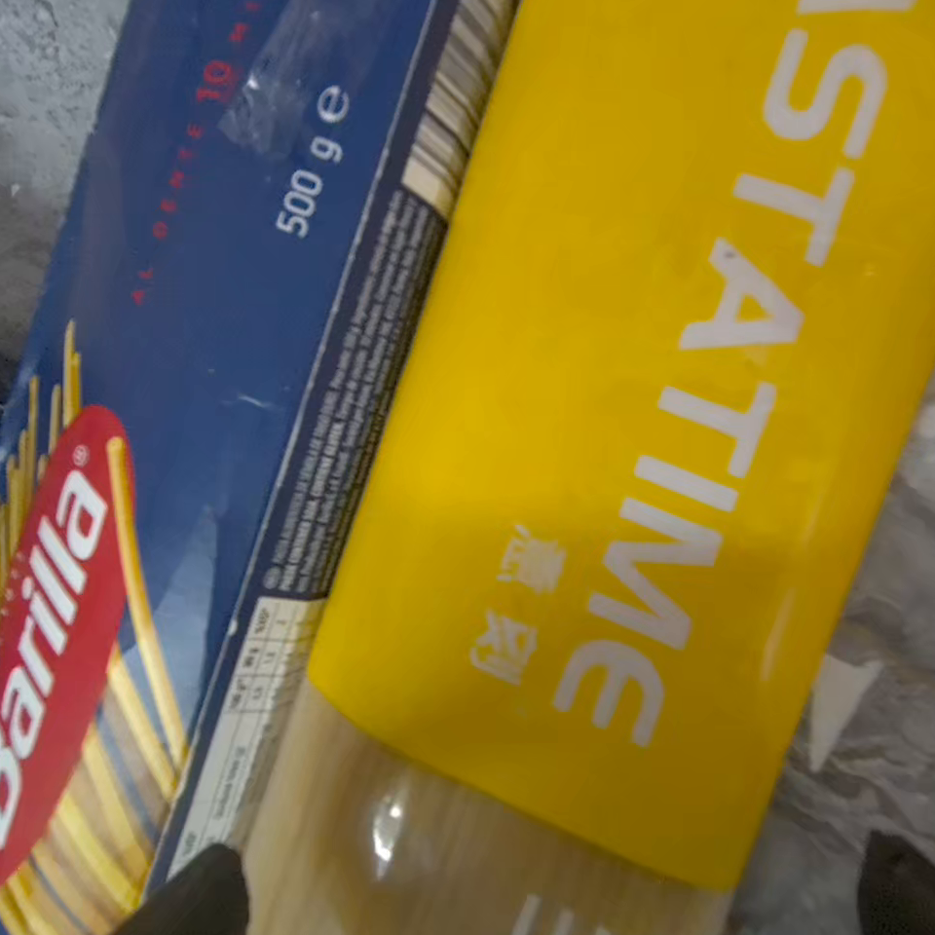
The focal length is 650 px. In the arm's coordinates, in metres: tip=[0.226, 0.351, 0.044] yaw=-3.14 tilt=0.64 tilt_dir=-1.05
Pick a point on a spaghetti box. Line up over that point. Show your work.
Spaghetti box: at (221, 237)
Spot straight below the gripper: (545, 866)
Error right in the image ≈ -0.049 m
Error up in the image ≈ 0.092 m
Image right, in the arm's axes = (cos(yaw), sin(yaw)) = (cos(-3.14), sin(-3.14)) = (-1.000, -0.002)
Image up, in the arm's axes = (-sin(yaw), cos(yaw)) = (0.002, -1.000)
Move = error right × image right + error up × image up = -0.049 × (-1.000, -0.002) + 0.092 × (0.002, -1.000) = (0.049, -0.092) m
Goal = tip + move = (0.226, 0.351) + (0.049, -0.092) = (0.275, 0.259) m
Length of the move = √(0.049² + (-0.092)²) = 0.104 m
Lined up before moving (within 0.02 m)? 0.104 ≥ 0.02, so no
